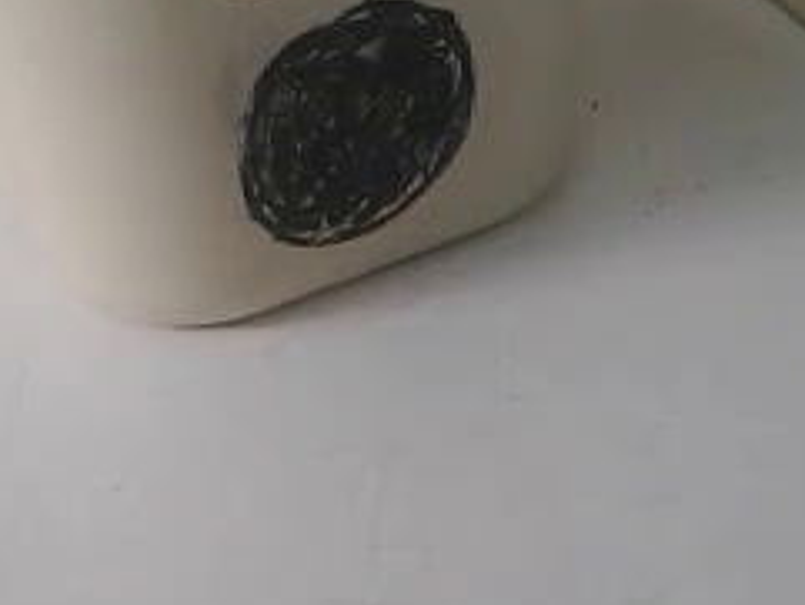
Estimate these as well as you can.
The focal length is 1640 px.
Toward which side of the frame must the black scribbled circle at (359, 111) be moved to get to the circle bin at (235, 118)? Say left or right. Answer in JSON.
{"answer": "left"}
With the gripper fingers opening to 10 centimetres, is the black scribbled circle too wide to fit between them? Answer in JSON.
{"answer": false}
